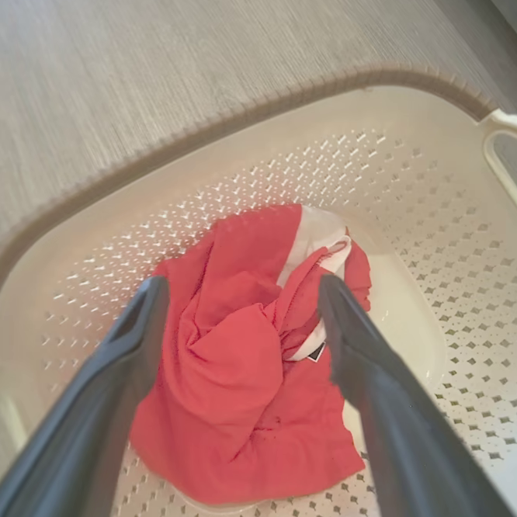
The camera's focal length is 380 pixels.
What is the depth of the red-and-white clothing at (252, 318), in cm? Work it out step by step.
Actual size ≈ 20.3 cm
Endpoints: (245, 504), (257, 209)
Size in the image = sqrt((257 - 245)^2 + (504 - 209)^2) = 295 px
Depth = focal length * actual size / size in the image = 380 * 20.3 / 295 = 26.1 cm
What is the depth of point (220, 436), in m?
0.26
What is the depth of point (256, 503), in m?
0.26
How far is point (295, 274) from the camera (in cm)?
25.4
